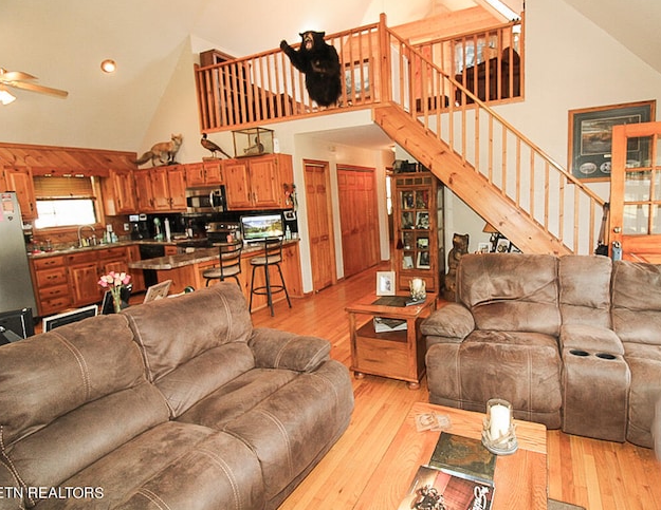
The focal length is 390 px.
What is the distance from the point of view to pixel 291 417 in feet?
6.16

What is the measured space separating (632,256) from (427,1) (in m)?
6.42

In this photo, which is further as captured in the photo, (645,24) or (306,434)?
(645,24)

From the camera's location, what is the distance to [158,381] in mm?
2052

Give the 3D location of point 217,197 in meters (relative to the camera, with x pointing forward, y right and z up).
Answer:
(6.10, -1.79, 0.90)

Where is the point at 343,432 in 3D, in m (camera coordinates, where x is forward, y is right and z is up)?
(2.33, 0.08, -1.07)

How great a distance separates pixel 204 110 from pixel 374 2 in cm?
422

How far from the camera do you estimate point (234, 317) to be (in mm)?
2520

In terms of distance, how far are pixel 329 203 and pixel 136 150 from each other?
383 centimetres

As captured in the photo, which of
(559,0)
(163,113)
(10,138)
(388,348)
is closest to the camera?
(388,348)

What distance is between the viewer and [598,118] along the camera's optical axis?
4452mm

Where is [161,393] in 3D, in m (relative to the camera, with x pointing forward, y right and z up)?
(2.00, -0.88, -0.72)

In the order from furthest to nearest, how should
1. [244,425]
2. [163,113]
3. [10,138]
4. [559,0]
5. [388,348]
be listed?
[163,113] > [10,138] > [559,0] > [388,348] > [244,425]

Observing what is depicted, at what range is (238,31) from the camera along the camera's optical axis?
20.4ft

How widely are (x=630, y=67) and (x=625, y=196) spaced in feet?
6.69

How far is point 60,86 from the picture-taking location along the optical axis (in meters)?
5.33

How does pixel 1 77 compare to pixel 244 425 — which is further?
pixel 1 77

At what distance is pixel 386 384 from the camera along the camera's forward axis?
3.11 meters

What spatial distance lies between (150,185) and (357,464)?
6.25 m

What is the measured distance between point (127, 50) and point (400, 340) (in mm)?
5518

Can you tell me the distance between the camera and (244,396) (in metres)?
2.05

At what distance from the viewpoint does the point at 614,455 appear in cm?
217

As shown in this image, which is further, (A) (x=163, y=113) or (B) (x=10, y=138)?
(A) (x=163, y=113)
